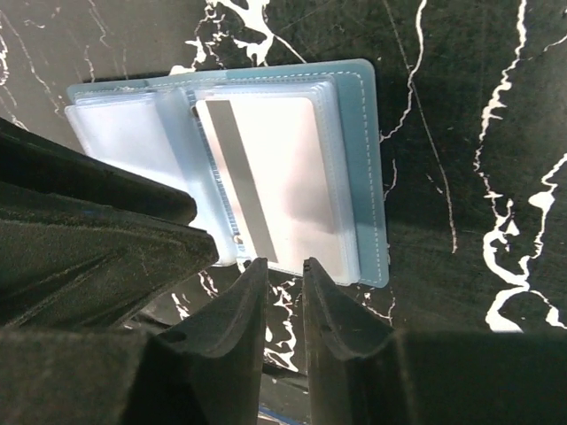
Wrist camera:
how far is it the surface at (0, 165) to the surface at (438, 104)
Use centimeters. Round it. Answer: Around 14 cm.
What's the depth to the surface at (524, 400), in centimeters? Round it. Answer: Around 3 cm.
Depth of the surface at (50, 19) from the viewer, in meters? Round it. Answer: Around 0.18 m.
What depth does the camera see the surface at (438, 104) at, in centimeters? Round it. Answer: Around 13 cm.
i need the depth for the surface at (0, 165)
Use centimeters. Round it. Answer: Around 12 cm.
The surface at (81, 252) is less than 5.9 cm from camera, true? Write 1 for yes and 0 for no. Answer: 0
